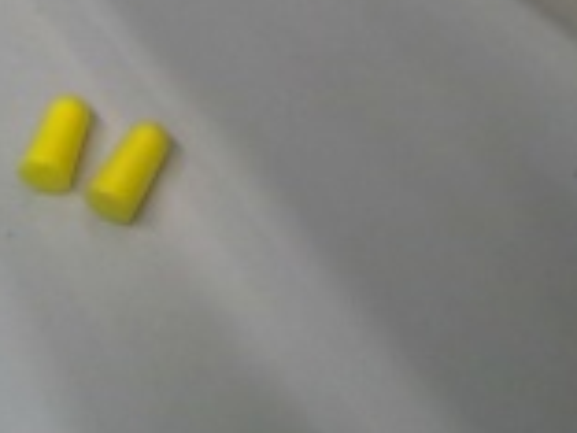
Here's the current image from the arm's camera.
The distance from the camera to the spot at (316, 201) comes out to 0.188 m.
The distance from the camera to the spot at (260, 235) comes out to 0.185 m.
The distance from the camera to the spot at (142, 175) comes out to 0.185 m.
The distance from the camera to the spot at (190, 31) comes out to 0.217 m.
The distance from the camera to the spot at (393, 64) comes out to 0.207 m.
